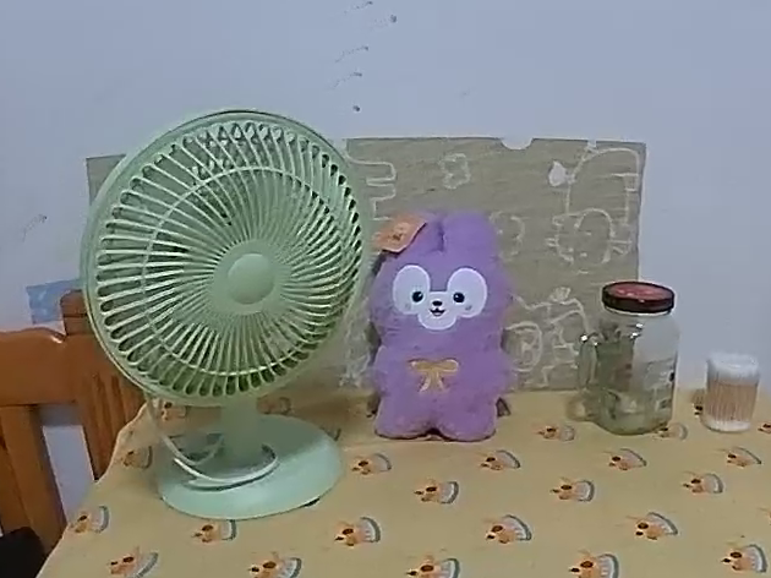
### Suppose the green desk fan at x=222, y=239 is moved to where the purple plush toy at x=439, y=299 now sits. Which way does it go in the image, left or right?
Right

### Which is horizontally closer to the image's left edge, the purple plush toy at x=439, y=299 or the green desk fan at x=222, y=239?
The green desk fan

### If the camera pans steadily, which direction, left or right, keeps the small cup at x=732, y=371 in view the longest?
Right

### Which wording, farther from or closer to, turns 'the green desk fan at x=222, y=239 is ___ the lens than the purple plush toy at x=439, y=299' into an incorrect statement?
Farther from

